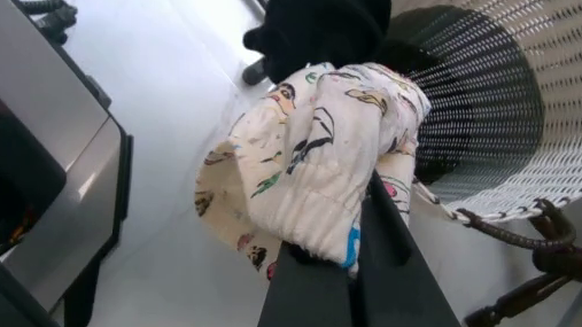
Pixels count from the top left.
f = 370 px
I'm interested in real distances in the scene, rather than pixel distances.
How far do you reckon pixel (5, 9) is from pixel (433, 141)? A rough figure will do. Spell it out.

Eighty-one centimetres

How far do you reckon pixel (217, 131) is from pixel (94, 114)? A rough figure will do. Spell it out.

Thirty-two centimetres

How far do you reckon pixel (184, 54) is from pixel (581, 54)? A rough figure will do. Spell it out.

Seventy-two centimetres

